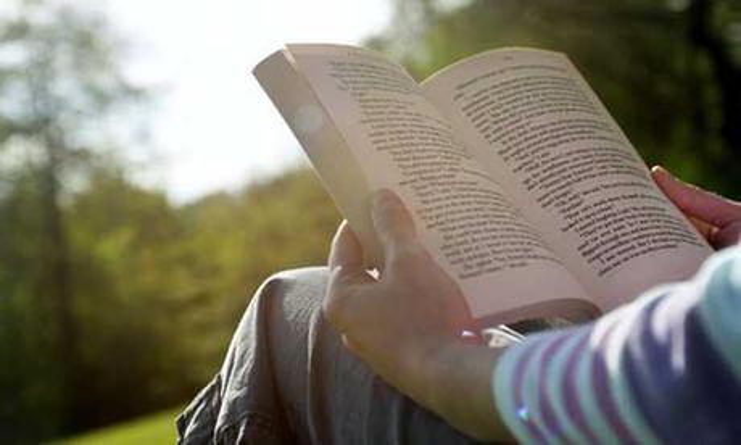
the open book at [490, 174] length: 230 mm.
